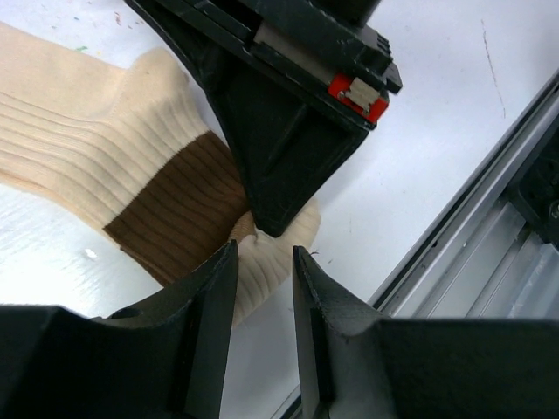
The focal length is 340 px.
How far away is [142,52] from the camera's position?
0.199m

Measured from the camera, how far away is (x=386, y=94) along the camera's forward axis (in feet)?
0.371

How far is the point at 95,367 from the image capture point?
0.041m

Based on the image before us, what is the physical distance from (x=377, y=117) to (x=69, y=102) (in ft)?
0.523

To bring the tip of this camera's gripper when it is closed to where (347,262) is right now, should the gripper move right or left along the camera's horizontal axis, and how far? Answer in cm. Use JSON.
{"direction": "right", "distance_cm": 4.8}

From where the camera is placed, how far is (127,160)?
0.593 feet

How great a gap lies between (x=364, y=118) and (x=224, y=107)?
5.8cm

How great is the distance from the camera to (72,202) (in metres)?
0.167

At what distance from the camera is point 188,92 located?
0.653 ft

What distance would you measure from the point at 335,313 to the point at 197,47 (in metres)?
0.106

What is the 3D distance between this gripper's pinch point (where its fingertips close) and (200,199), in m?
0.055

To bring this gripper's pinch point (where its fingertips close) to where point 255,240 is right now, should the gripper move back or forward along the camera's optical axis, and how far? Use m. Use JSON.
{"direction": "forward", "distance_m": 0.024}

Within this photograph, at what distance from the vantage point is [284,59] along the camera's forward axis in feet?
0.363

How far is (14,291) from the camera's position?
0.151 metres

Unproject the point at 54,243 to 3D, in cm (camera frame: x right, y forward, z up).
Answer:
(-10.6, 16.0, -1.5)

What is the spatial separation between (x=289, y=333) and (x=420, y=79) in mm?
217

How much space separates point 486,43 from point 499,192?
14.9 cm

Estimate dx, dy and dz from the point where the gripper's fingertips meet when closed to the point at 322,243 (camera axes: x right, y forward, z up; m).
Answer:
(0.033, 0.055, -0.001)

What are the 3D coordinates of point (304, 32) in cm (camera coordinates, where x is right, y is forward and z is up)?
(0.8, 10.1, 5.3)

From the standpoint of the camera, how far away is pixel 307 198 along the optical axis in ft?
0.499

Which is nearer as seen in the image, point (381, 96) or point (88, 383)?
point (88, 383)

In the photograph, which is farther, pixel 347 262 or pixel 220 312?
pixel 347 262

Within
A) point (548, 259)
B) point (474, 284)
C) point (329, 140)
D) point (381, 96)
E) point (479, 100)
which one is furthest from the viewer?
point (479, 100)

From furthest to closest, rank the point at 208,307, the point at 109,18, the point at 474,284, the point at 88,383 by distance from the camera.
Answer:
1. the point at 474,284
2. the point at 109,18
3. the point at 208,307
4. the point at 88,383

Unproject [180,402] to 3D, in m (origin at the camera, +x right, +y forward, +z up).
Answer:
(-0.021, 0.071, -0.040)

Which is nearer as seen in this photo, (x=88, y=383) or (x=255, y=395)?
(x=88, y=383)

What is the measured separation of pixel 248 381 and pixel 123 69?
183 mm
